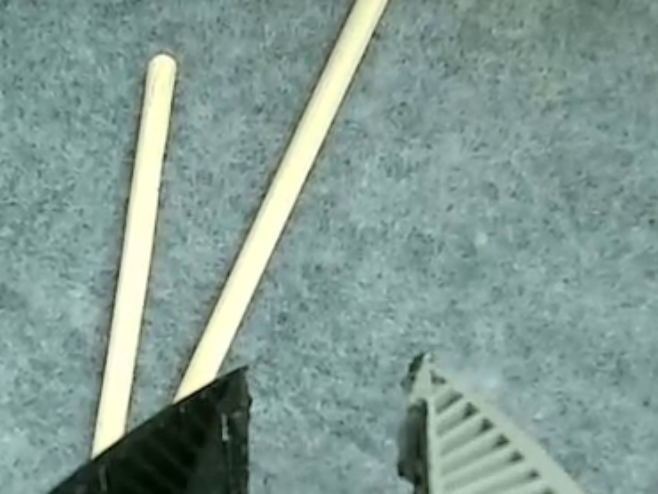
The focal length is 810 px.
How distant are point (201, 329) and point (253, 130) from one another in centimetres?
4.0

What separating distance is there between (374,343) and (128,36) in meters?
0.076

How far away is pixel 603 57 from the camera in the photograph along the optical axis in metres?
0.163

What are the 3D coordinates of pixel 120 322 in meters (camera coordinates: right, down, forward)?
(-0.040, 0.014, 0.150)

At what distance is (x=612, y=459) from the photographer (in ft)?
0.544

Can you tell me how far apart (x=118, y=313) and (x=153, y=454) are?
0.048 metres

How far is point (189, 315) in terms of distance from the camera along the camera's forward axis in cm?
15.5

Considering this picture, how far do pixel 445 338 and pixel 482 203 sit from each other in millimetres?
27

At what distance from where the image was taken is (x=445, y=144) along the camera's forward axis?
0.159m

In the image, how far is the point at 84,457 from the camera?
0.505 feet

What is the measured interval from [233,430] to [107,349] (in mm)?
40

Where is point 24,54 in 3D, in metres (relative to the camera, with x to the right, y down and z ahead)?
(-0.058, -0.037, 0.151)

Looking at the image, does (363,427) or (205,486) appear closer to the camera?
(205,486)

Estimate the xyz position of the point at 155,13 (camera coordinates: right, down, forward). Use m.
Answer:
(-0.033, -0.045, 0.154)

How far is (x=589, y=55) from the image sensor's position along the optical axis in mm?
163

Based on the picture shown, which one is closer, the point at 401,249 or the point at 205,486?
the point at 205,486

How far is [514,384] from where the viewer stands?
0.162 m

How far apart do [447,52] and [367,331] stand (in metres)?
0.056

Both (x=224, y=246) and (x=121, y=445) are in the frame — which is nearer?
(x=121, y=445)

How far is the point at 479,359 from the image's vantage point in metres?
0.161

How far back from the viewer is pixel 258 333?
15.5 centimetres
